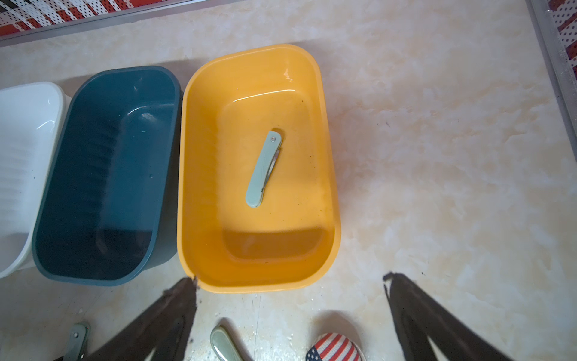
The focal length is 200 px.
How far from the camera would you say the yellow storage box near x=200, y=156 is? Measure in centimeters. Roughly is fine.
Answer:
26 centimeters
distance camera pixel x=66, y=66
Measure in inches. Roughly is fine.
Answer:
15 inches
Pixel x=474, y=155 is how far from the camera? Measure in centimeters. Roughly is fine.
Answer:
24 centimeters
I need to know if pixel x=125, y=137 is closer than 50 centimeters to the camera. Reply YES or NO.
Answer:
YES
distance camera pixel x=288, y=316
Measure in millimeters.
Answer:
237 millimeters
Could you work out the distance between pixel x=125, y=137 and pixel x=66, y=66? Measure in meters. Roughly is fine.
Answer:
0.23 meters
